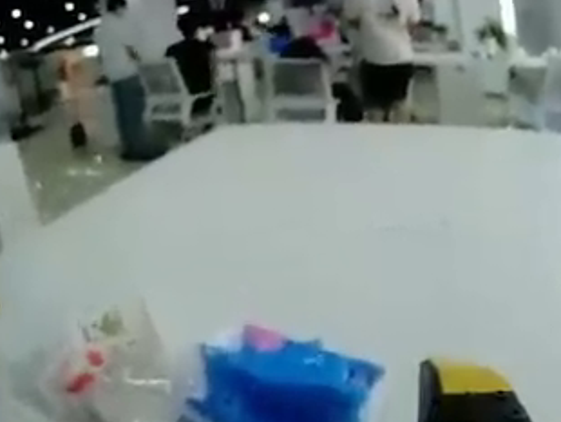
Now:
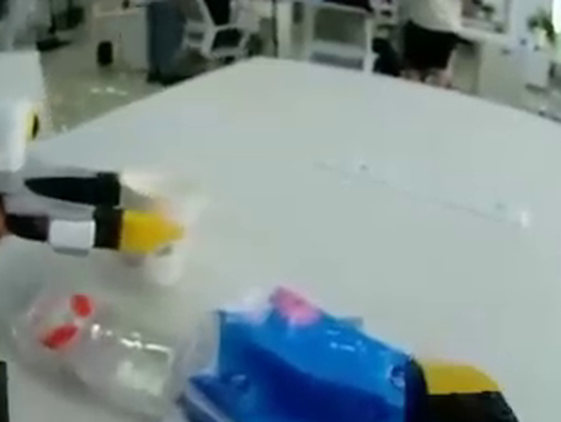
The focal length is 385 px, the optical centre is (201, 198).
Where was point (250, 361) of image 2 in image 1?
[231, 381]
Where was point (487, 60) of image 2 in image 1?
[444, 82]
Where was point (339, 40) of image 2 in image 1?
[300, 93]
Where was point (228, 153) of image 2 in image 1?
[202, 221]
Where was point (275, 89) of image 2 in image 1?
[240, 155]
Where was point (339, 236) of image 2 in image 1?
[302, 277]
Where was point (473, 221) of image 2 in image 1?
[424, 241]
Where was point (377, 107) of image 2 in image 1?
[333, 156]
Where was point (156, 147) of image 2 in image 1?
[138, 224]
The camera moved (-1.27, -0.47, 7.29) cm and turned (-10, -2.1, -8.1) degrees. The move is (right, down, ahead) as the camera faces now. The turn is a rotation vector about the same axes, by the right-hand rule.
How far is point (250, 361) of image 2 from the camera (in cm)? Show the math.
Match in image 1: (231, 381)
Lens distortion: too large to triangulate
Estimated depth ~ 21.0 cm
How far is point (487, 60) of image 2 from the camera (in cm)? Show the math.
Match in image 1: (444, 82)
Lens distortion: too large to triangulate
Estimated depth ~ 210.5 cm
